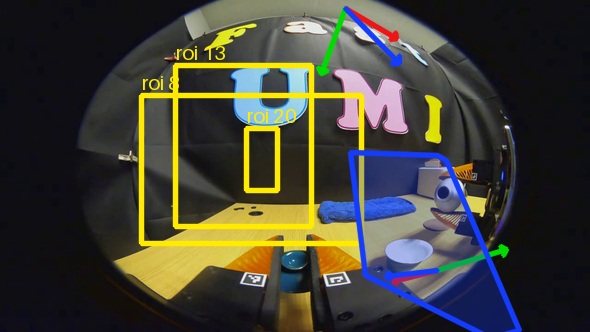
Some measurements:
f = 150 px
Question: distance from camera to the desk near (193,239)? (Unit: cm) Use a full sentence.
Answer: The distance from the camera to the desk near (193,239) is 24.3 centimeters.

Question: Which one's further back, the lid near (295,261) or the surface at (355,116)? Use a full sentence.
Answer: Of the lid near (295,261) and the surface at (355,116), the camera is farther from the surface at (355,116).

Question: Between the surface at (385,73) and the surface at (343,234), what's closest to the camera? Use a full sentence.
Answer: When the surface at (385,73) and the surface at (343,234) are compared by distance to the camera, the closer is the surface at (343,234).

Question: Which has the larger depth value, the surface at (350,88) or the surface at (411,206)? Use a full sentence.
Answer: Between the surface at (350,88) and the surface at (411,206), the greater distance from the camera belongs to the surface at (350,88).

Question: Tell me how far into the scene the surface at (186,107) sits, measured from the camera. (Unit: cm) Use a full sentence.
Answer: The surface at (186,107) appears at a camera distance of 47.2 centimeters.

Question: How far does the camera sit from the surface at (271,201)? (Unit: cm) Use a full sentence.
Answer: In camera coordinates, the surface at (271,201) has a depth of 59.5 centimeters.

